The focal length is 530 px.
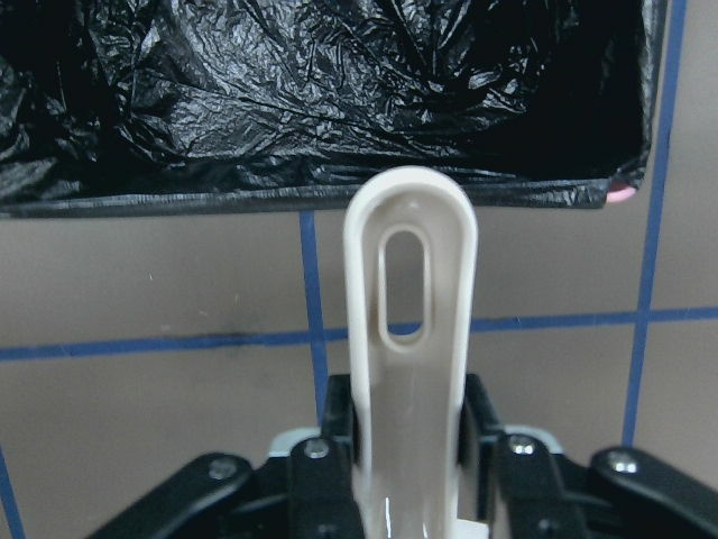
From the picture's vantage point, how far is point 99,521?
1.313ft

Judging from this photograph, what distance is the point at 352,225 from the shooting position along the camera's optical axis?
129 millimetres

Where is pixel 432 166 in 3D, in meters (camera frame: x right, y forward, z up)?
(0.040, 0.326, 0.063)

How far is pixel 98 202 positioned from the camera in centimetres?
24.9

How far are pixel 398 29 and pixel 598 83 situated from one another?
11.8cm

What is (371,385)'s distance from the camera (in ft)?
0.516

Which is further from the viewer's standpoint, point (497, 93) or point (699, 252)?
point (699, 252)

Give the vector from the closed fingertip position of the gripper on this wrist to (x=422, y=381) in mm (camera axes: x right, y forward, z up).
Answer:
(5, -2, 5)

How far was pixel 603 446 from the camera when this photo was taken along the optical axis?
1.360 feet

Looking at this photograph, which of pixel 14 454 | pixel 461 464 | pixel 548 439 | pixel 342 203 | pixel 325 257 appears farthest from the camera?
pixel 14 454

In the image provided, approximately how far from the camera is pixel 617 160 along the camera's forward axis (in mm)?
254

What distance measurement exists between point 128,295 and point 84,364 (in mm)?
61

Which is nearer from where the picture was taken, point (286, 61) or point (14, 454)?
point (286, 61)

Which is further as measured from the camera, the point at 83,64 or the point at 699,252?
the point at 699,252

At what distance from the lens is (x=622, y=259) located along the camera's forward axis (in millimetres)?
372

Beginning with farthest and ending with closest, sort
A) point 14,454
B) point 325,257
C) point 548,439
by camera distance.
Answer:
point 14,454 → point 325,257 → point 548,439

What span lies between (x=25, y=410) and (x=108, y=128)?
215mm

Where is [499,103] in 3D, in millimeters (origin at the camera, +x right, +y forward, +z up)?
(80, 318, 100)

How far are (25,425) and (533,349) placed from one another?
1.216 feet

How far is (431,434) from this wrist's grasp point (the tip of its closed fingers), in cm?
1.4

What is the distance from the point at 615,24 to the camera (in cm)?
25.5

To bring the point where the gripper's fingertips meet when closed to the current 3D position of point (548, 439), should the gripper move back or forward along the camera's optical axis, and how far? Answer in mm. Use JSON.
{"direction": "back", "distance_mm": 46}

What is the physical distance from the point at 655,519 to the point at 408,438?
0.080 m

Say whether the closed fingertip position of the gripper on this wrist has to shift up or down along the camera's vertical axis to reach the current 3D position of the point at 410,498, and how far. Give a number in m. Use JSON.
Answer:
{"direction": "down", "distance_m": 0.035}

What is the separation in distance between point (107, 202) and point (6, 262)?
5.76 inches

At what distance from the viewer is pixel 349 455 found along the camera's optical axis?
12.1cm

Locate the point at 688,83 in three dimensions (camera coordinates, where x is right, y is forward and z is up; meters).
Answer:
(0.209, 0.341, 0.121)
